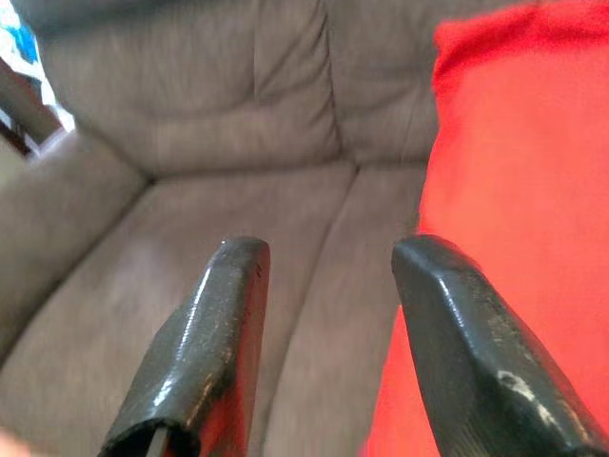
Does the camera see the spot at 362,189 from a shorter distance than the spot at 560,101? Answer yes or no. no
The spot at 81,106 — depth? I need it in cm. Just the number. 82.4
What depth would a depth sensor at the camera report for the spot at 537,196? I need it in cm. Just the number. 30.8
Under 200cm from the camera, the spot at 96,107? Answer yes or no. yes
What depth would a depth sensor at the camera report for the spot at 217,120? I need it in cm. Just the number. 71.0
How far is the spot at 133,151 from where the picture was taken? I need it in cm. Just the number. 82.7
